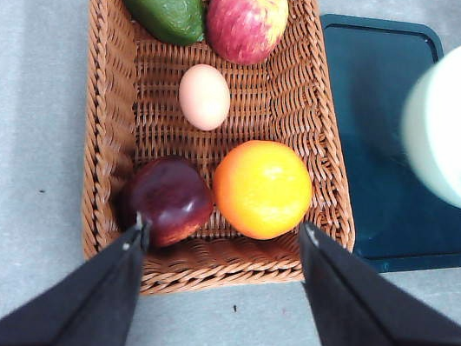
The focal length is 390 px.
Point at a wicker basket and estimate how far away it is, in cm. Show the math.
Location: (108, 88)
Edges: (88, 95), (329, 87)
Span in pixels = sqrt((329 - 88)^2 + (95 - 87)^2) = 241 px
Real span ≈ 19.7 cm
Depth = focal length * real span / span in pixels = 390 * 19.7 / 241 = 31.9 cm
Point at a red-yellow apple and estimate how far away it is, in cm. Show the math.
Location: (246, 16)
Edges: (210, 1), (281, 36)
Span in pixels = sqrt((281 - 210)^2 + (36 - 1)^2) = 79 px
Real span ≈ 6.8 cm
Depth = focal length * real span / span in pixels = 390 * 6.8 / 79 = 33.6 cm
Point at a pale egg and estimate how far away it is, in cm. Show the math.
Location: (205, 97)
Edges: (204, 64), (204, 130)
Span in pixels = 130 - 64 = 66 px
Real span ≈ 5.7 cm
Depth = focal length * real span / span in pixels = 390 * 5.7 / 66 = 33.7 cm
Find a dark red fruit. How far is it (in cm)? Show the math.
Location: (168, 198)
Edges: (137, 170), (187, 237)
Span in pixels = sqrt((187 - 137)^2 + (237 - 170)^2) = 84 px
Real span ≈ 5.9 cm
Depth = focal length * real span / span in pixels = 390 * 5.9 / 84 = 27.4 cm
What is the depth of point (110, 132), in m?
0.292
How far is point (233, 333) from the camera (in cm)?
32.1
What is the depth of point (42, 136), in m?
0.330
